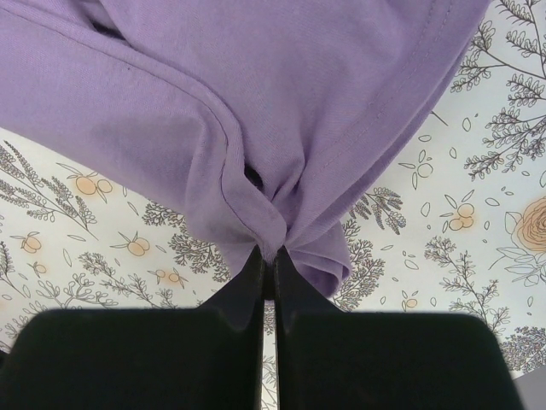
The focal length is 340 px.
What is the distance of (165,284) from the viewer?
0.221 m

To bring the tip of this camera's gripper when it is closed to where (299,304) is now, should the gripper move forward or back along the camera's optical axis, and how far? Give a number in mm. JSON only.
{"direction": "back", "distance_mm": 66}

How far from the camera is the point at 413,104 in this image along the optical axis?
155 millimetres

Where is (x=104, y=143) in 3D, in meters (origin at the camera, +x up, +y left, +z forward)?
(0.031, 0.081, 0.161)

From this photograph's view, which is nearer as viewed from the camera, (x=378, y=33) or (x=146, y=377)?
(x=146, y=377)

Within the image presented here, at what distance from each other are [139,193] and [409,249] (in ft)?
0.524

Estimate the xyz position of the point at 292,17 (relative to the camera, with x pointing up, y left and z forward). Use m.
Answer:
(0.082, -0.008, 0.143)

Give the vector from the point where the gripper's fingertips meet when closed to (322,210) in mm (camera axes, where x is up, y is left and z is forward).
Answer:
(18, -25, 14)

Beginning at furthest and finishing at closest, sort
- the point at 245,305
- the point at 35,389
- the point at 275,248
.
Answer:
1. the point at 275,248
2. the point at 245,305
3. the point at 35,389

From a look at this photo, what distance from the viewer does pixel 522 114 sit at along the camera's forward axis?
16.3cm

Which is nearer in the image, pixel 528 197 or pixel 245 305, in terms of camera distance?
pixel 245 305

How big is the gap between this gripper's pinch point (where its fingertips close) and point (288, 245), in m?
0.015

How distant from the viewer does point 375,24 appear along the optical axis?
144mm

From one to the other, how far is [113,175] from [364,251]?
14.8cm

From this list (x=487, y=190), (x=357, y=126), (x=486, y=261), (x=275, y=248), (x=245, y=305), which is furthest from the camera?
(x=486, y=261)

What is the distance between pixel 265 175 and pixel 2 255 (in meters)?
0.186

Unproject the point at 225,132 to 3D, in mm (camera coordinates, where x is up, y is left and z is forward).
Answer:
(35, 22, 157)

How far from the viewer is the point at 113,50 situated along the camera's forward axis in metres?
0.147

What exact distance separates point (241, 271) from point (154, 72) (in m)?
0.101

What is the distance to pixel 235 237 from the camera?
0.160 meters

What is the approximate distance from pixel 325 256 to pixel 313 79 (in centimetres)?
8.8

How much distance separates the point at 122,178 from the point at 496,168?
0.644 ft

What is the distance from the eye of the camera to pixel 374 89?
156 mm

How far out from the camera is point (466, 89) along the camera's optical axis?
158mm

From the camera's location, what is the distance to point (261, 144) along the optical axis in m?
0.159

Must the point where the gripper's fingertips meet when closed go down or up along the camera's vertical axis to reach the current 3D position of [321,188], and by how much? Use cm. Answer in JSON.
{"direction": "up", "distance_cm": 2.9}

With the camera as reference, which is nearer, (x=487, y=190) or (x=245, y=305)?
(x=245, y=305)
